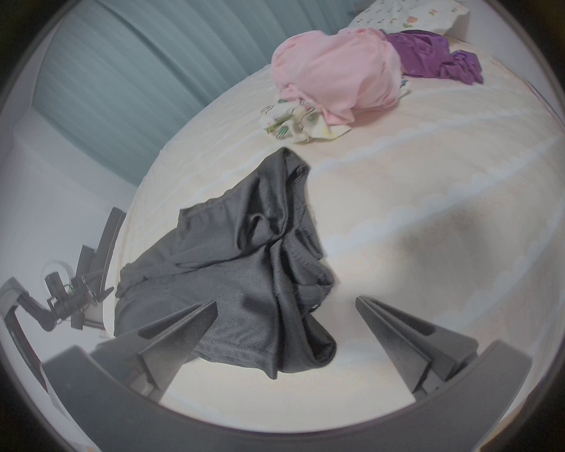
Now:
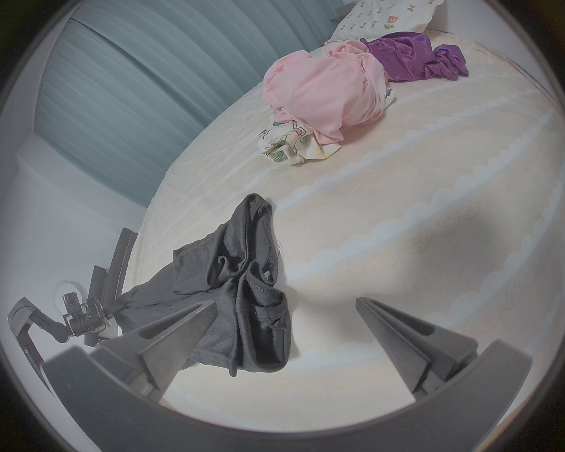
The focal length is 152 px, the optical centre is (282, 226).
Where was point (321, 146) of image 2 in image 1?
[329, 126]
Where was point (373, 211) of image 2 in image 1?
[383, 197]
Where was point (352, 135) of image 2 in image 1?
[363, 119]
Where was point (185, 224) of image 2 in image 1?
[174, 203]
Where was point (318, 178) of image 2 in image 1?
[323, 159]
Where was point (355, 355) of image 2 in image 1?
[355, 356]
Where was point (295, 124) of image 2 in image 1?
[303, 101]
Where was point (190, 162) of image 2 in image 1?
[186, 140]
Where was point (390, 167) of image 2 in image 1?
[402, 155]
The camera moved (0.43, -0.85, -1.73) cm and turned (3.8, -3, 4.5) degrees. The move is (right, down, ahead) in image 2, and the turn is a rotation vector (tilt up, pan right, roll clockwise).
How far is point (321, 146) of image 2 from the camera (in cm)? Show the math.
In image 1: (329, 126)
Lens distortion: too large to triangulate
Depth ~ 17.5 cm
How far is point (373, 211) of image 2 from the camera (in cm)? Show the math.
In image 1: (383, 197)
Lens distortion: too large to triangulate
Depth ~ 12.0 cm
